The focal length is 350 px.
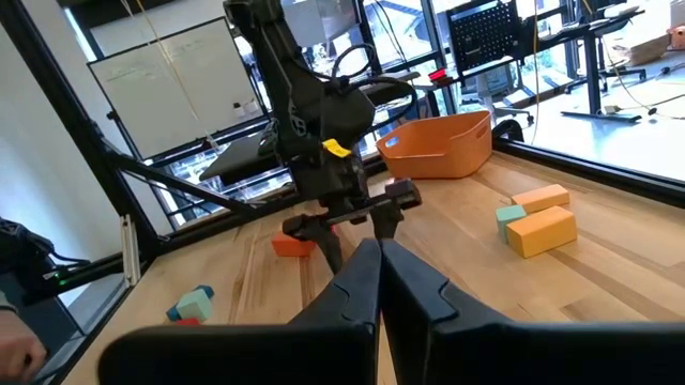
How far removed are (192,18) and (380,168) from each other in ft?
10.093

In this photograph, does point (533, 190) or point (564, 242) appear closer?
point (564, 242)

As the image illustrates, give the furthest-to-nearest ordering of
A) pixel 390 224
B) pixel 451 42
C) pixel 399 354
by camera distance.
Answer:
pixel 451 42 → pixel 390 224 → pixel 399 354

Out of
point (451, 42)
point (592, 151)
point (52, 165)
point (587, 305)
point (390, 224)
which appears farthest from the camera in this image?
point (52, 165)

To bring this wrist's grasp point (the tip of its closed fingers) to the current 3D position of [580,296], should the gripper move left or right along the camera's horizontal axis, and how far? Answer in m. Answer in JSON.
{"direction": "right", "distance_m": 0.186}

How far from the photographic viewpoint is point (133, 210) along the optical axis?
0.700 meters

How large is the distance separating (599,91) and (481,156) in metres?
3.160

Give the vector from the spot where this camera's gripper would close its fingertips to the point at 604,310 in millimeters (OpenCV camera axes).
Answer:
(192, 75, 166)

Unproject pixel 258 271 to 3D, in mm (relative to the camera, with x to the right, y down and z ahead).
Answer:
(-138, 118, 529)

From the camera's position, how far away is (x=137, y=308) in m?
0.544

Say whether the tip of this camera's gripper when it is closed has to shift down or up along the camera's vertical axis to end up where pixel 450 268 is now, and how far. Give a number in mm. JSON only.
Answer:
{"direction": "down", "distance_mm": 65}

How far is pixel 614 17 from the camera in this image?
2522mm

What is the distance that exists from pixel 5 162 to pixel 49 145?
1.161 feet

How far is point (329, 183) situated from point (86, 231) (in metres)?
3.690

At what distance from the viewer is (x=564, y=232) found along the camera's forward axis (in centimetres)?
35.6

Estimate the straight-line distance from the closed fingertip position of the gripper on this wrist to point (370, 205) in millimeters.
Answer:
321

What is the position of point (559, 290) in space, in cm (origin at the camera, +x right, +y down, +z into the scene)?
(18.7, 8.6, 30.9)

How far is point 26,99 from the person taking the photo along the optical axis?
283.1 cm

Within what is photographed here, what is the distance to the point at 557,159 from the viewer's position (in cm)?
51.6

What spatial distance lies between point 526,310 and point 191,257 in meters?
0.592

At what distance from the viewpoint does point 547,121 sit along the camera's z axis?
332.0 cm

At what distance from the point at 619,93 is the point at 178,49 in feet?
13.153

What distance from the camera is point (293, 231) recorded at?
46.1cm

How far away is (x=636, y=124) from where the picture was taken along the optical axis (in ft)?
8.590

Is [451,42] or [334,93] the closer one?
[334,93]

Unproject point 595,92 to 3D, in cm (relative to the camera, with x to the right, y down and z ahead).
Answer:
(211.6, -87.3, 297.6)
